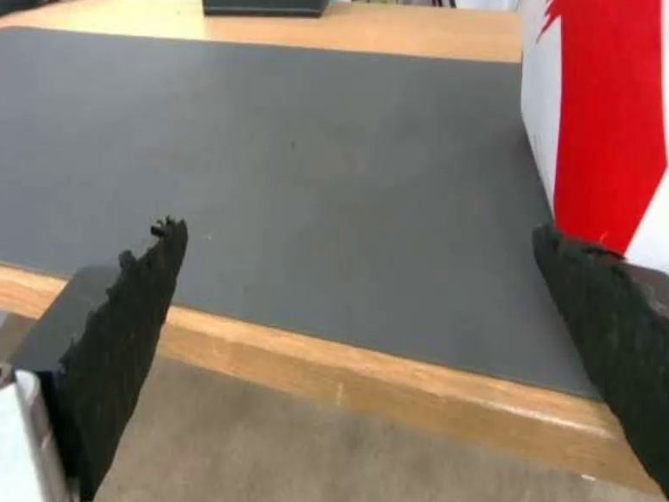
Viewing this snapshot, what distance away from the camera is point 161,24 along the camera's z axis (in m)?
0.649

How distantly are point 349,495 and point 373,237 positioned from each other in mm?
800

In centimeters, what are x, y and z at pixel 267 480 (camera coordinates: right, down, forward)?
(-15.7, 39.7, 97.6)

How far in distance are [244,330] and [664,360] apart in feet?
0.596

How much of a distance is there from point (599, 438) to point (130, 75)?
20.61 inches

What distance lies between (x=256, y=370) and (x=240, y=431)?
2.975 feet

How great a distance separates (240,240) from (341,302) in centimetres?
8.4

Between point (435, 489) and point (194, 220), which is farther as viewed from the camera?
point (435, 489)

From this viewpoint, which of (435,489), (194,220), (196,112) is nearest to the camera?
(194,220)

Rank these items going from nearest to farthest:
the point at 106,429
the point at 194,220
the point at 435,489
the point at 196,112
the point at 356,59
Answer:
1. the point at 106,429
2. the point at 194,220
3. the point at 196,112
4. the point at 356,59
5. the point at 435,489

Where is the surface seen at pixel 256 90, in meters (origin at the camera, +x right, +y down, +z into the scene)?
(-0.087, -0.134, 0.460)

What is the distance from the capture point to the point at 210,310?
0.778ft

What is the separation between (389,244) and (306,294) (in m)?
0.065

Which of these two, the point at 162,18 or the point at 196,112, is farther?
the point at 162,18

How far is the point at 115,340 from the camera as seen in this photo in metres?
0.088

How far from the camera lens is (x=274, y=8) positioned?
26.68 inches

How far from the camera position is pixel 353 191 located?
320 millimetres

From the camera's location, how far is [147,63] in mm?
518

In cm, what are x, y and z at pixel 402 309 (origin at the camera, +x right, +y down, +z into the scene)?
(3.8, 2.4, 23.5)

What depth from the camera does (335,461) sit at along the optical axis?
1010mm

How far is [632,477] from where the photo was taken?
181mm

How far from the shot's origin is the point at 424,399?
200 mm

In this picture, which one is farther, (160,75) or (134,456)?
(134,456)
